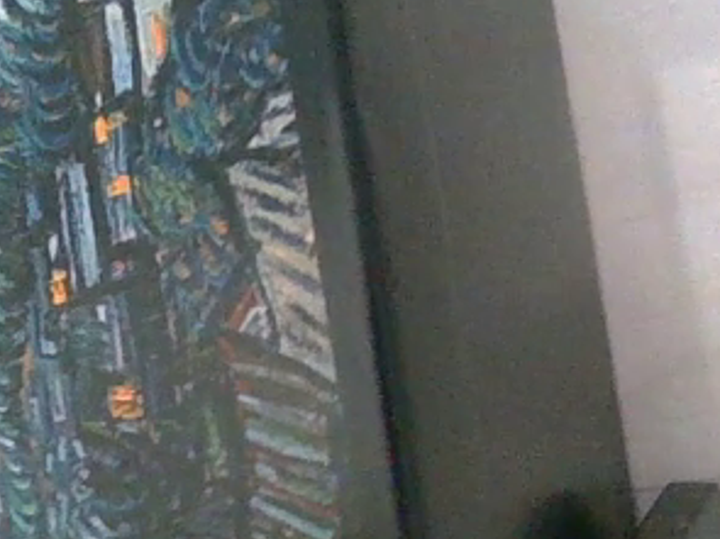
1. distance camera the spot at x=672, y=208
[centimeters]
about 14.8 cm
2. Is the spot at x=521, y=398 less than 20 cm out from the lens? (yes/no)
yes
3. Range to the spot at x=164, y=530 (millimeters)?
about 85 mm
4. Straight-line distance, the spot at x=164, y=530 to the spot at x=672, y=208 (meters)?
about 0.096 m
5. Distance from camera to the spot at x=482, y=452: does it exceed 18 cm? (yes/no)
no
